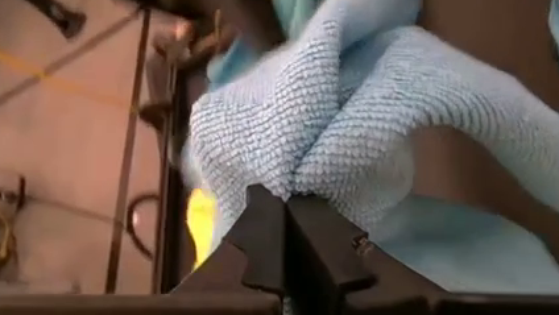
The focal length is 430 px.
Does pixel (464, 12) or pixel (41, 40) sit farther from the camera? pixel (41, 40)
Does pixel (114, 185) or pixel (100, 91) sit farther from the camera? pixel (100, 91)
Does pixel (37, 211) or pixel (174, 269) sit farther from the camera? pixel (37, 211)
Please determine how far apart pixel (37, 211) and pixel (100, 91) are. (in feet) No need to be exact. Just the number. 3
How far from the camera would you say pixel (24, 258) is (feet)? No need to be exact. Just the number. 8
